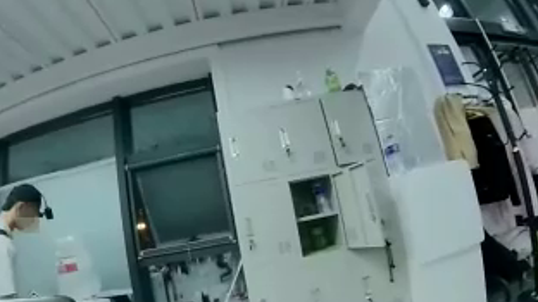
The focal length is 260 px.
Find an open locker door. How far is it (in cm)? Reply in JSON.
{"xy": [359, 206], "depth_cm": 122.5}
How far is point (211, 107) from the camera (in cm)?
238.5
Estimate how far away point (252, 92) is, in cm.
196.6
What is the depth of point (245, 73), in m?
2.000
